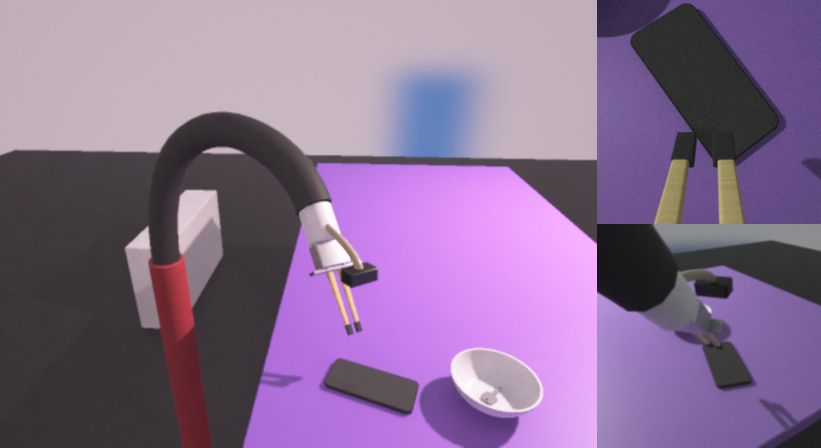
| closer: pixel (713, 219) or pixel (807, 44) | pixel (713, 219) |
| line length the phone @ (704, 79) to pixel (713, 219) | 0.123 m |
| 3D dist pixel (665, 101) to pixel (760, 97) | 0.088 m |
| the phone @ (704, 79) distance from viewpoint | 0.173 m |
| sensor-to-pixel (775, 138) distance | 0.177 m |
| distance from camera to pixel (752, 87) | 0.174 m |
